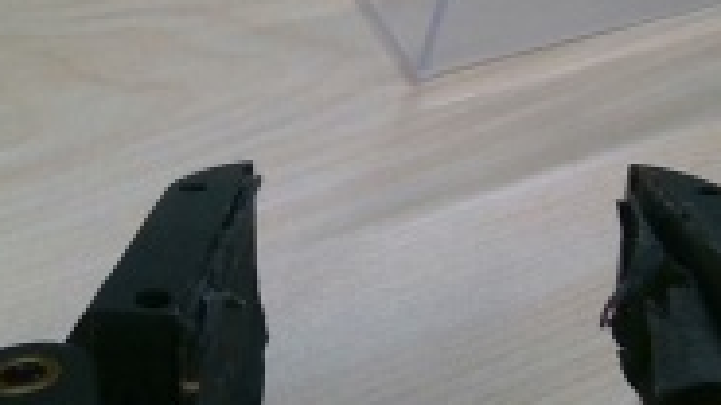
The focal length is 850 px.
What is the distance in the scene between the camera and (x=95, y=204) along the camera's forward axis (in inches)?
6.50

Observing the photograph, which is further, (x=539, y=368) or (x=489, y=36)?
(x=489, y=36)

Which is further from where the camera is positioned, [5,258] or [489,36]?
[489,36]

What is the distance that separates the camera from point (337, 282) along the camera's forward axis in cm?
16.4

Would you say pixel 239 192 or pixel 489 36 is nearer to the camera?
pixel 239 192

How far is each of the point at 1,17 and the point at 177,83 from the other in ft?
0.140

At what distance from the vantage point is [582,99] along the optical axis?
204 millimetres

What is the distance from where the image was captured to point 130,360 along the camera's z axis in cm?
7.2

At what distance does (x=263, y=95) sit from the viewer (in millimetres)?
188

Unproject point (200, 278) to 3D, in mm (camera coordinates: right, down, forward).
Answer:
(-14, 7, 77)

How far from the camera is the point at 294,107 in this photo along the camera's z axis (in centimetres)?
18.8

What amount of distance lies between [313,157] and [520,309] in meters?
0.053

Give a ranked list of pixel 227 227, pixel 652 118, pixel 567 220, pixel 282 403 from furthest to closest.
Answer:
pixel 652 118 > pixel 567 220 > pixel 282 403 > pixel 227 227

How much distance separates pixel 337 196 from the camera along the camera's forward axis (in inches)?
6.91

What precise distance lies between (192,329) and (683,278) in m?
0.051

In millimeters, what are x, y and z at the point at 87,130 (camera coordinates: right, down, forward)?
(-56, -15, 175)

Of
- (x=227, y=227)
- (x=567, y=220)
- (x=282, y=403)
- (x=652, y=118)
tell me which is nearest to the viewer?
(x=227, y=227)

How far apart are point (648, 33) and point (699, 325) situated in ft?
0.511

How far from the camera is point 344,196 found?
6.93 inches

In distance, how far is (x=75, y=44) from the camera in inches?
7.38

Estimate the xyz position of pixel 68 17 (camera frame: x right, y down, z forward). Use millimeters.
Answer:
(-66, -42, 192)

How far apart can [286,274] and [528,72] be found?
0.083 meters

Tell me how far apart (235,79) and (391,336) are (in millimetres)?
69
